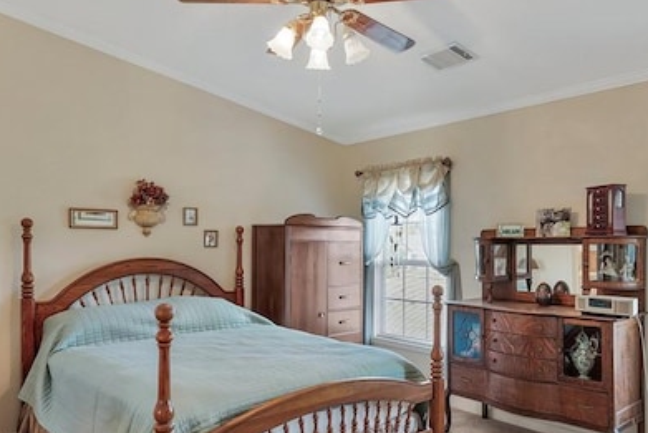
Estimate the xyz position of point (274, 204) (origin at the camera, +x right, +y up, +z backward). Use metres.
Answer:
(-0.47, 0.10, -5.25)

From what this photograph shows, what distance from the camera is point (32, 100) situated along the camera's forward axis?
4065 mm

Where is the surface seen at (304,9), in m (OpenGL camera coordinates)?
(-0.11, 1.23, -3.34)

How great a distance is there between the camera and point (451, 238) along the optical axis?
4586 millimetres

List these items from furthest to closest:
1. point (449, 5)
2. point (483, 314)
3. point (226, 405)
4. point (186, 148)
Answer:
point (186, 148), point (483, 314), point (449, 5), point (226, 405)

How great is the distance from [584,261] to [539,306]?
46 centimetres

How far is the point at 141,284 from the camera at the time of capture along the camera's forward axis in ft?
14.7

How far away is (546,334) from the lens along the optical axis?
10.7 feet

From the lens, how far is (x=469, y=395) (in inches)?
146

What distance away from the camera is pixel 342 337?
4981mm

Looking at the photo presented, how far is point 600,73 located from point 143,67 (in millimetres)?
3481

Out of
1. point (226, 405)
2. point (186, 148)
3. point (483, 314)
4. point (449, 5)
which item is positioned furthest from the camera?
point (186, 148)

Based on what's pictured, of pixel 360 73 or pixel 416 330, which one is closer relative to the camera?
pixel 360 73

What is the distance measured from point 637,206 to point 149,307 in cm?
351

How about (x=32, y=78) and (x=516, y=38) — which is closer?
(x=516, y=38)

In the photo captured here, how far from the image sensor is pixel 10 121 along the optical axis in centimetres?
397

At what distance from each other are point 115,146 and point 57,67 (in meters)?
0.66

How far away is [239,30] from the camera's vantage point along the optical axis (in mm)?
3782

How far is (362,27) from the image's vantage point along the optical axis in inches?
103

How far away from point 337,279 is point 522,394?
209 cm

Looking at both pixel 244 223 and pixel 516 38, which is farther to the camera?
pixel 244 223

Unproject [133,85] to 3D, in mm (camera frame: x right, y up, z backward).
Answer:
(-1505, 1030, -4510)

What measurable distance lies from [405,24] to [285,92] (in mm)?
1651
